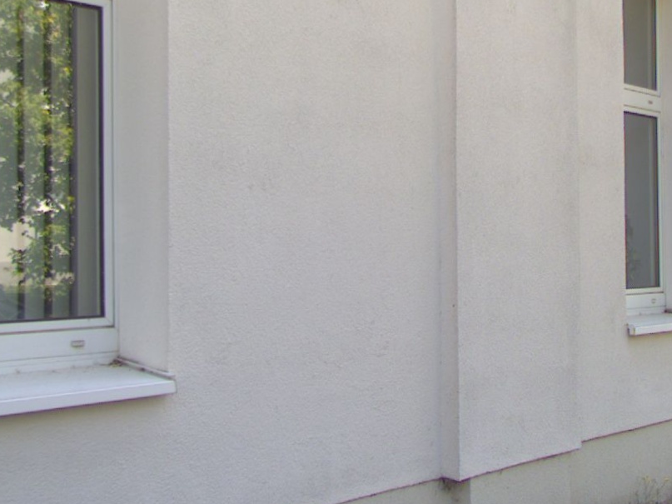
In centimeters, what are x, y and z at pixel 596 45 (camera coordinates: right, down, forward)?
(140, -107, 443)

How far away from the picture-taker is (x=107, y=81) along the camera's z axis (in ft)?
10.2

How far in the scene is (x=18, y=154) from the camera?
3387 millimetres

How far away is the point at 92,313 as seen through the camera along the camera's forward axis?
3046mm

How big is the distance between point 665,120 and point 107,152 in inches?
159

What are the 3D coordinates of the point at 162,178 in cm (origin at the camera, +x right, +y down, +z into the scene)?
(-60, -25, 288)

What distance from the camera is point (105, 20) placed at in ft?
10.2

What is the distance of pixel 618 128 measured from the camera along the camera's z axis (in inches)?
207

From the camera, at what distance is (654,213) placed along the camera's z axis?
18.5 feet

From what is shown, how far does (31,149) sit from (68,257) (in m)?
0.45

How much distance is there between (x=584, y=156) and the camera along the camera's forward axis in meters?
4.34

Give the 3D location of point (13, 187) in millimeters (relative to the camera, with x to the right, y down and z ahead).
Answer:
(-1306, -252, 3356)

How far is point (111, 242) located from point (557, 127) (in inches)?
87.8

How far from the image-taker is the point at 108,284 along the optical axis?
3117 millimetres

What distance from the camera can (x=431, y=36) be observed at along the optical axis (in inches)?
144

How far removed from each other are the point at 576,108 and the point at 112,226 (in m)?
2.51

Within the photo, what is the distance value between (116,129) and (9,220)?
2.02 feet
